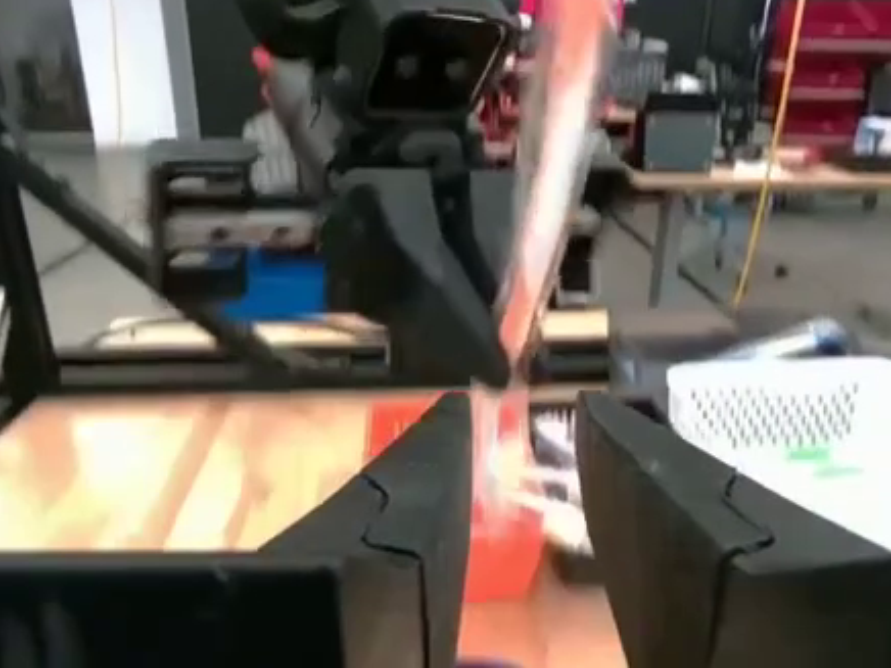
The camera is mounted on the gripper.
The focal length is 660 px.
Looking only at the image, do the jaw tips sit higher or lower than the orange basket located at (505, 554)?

Higher

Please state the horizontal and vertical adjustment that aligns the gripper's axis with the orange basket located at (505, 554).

Right by 0.7 inches, down by 8.3 inches

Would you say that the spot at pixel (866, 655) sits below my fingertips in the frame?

Yes

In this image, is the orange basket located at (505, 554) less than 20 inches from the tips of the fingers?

Yes

